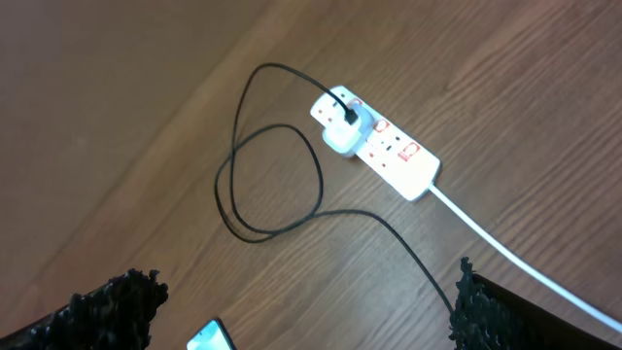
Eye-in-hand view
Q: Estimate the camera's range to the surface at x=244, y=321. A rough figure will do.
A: 481 mm
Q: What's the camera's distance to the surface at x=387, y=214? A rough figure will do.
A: 430 mm
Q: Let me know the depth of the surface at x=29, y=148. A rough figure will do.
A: 525 mm
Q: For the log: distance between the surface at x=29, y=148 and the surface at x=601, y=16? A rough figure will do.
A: 849 mm
